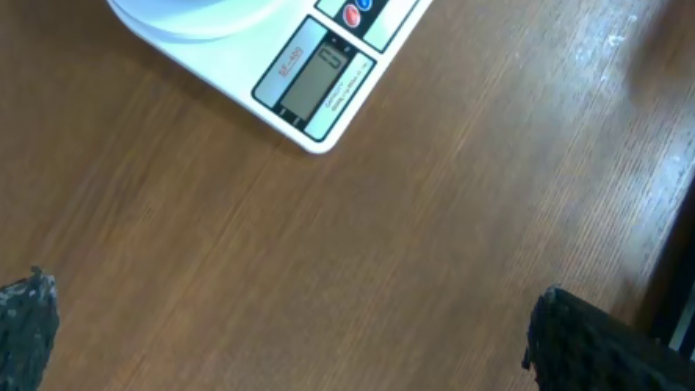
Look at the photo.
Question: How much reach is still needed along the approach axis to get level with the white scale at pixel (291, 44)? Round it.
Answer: around 0.25 metres

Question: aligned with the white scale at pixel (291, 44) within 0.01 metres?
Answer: no

